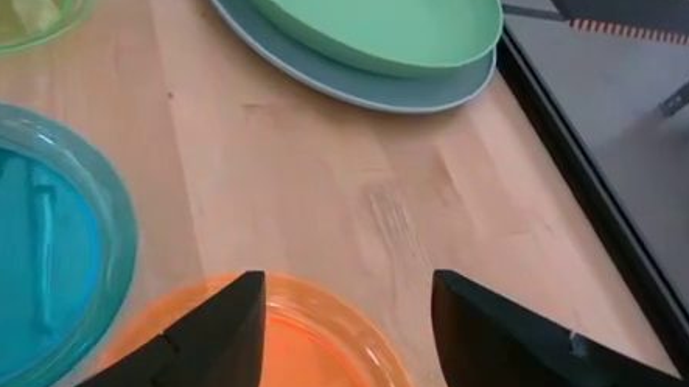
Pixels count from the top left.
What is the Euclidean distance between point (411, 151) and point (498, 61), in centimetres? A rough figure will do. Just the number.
16

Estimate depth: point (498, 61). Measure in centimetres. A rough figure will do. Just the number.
47

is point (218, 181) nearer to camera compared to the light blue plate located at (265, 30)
Yes

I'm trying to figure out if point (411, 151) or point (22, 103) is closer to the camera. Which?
point (22, 103)

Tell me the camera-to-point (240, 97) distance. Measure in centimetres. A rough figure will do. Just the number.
33

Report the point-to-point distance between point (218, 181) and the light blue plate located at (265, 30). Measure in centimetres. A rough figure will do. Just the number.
12

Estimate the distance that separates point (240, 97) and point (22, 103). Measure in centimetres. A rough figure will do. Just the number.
13

